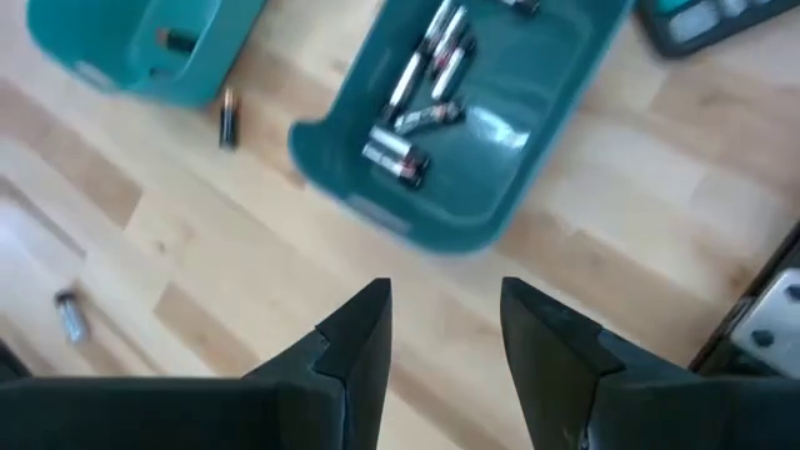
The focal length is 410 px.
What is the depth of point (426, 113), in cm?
29.5
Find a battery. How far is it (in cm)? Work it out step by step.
Location: (443, 114)
Endpoints: (394, 126), (463, 109)
Span in pixels = √((463 − 394)² + (126 − 109)²) = 71 px
Actual span ≈ 5.2 cm
Depth = focal length × actual span / span in pixels = 410 × 5.2 / 71 = 30.0 cm
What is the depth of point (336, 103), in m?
0.271
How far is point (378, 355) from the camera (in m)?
0.081
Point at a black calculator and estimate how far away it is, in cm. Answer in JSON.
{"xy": [688, 24], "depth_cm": 24.2}
